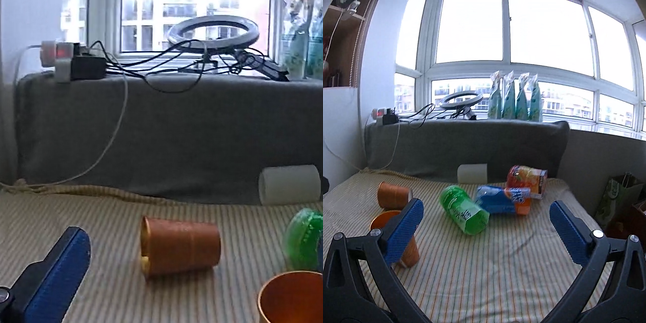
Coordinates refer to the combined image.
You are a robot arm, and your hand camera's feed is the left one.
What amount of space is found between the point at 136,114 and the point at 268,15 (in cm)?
98.2

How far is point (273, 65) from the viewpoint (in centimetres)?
56.5

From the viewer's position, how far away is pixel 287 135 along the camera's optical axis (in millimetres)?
526

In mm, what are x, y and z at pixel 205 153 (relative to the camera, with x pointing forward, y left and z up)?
(549, -76, 14)

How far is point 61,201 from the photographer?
1.751 ft

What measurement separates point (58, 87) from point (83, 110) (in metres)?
0.067

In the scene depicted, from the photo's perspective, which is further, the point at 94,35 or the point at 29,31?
the point at 94,35

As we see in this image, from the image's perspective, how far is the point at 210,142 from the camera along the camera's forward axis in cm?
54.2

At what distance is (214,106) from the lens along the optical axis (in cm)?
52.4

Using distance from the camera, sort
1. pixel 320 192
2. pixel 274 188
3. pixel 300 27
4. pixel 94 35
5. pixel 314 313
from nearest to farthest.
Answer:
pixel 314 313 → pixel 274 188 → pixel 320 192 → pixel 300 27 → pixel 94 35

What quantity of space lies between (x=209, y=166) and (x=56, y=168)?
28.9 centimetres

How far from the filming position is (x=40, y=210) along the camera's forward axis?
500 mm

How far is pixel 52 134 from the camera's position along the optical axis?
0.574 m

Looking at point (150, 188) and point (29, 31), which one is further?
point (29, 31)

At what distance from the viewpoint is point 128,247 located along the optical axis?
41.6cm

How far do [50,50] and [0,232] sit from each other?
12.93 inches

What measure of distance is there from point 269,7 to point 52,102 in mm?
1047

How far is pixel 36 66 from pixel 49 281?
0.661 m

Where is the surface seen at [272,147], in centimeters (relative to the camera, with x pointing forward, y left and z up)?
(53.5, -19.6, 2.3)

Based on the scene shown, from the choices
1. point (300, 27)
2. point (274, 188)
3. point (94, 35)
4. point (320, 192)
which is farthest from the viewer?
point (94, 35)

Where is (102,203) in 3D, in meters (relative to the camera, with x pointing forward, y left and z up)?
(0.529, 0.101, -0.071)

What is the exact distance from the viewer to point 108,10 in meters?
1.194

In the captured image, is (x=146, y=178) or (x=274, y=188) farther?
(x=146, y=178)
